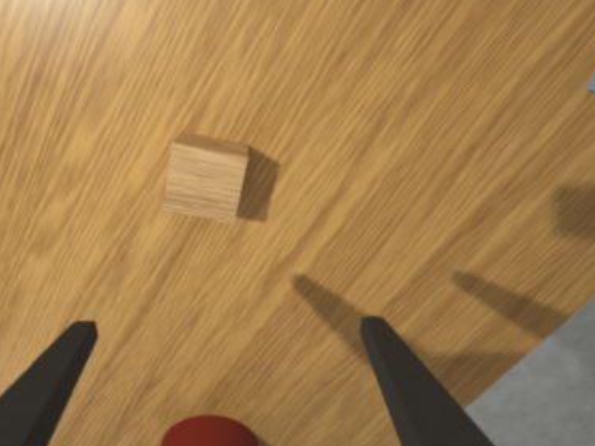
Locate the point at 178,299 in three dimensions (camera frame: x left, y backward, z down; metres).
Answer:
(0.093, -0.287, 0.059)

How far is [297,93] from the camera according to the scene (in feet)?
0.755

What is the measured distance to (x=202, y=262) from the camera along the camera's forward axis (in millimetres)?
275

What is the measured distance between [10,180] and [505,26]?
0.327 meters

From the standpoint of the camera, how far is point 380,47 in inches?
8.85

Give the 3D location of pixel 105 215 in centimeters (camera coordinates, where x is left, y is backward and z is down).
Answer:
(13.5, -24.9, -0.5)

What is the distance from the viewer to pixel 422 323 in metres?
0.324

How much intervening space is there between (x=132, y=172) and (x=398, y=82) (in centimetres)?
18.1

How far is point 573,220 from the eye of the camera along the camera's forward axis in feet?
0.972

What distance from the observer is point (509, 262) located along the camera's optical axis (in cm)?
30.7

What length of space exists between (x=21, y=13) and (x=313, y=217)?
0.218m

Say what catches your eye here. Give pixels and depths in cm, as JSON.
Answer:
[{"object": "block", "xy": [206, 177], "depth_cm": 21.3}]

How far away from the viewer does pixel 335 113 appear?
23.9 centimetres

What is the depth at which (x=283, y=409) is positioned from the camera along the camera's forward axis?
353 mm
